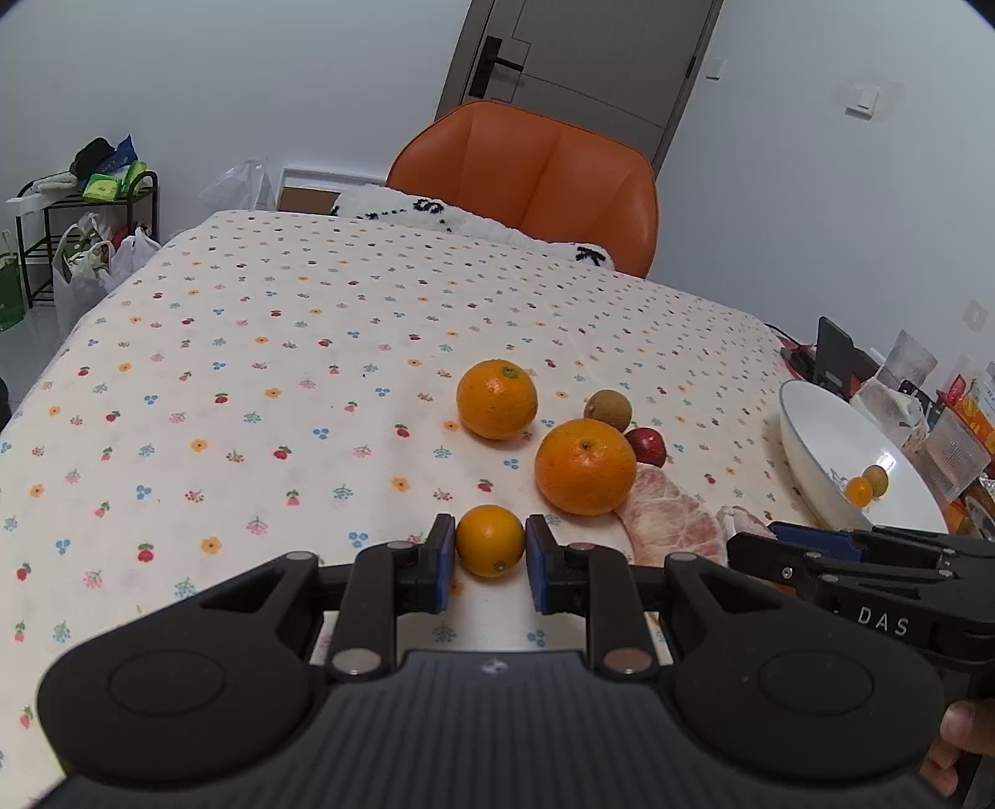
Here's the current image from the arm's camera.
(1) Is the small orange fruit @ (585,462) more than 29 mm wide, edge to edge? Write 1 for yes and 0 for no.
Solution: 1
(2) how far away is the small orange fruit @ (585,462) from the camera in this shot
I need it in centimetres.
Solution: 18.0 cm
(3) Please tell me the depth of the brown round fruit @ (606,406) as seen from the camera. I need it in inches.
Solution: 9.4 in
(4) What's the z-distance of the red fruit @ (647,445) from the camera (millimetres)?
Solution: 221 mm
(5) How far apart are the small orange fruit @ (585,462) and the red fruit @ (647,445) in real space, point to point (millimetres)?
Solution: 57 mm
